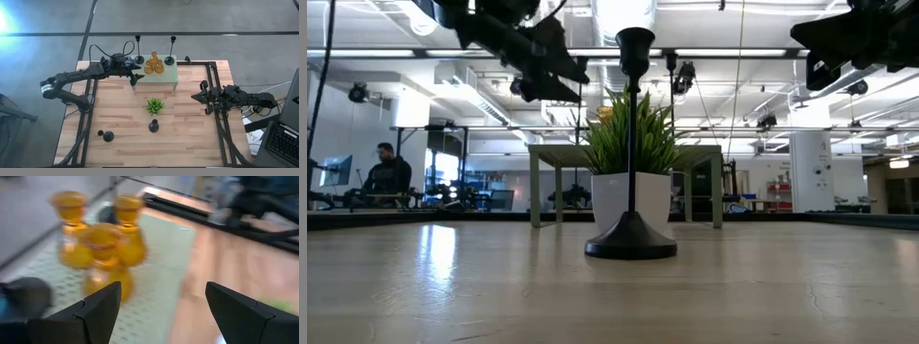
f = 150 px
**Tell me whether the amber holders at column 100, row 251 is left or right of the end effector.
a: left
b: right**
a

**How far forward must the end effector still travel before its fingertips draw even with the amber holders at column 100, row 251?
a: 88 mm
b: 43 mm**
b

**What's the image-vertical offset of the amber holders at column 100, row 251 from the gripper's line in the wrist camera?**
up: 15 mm

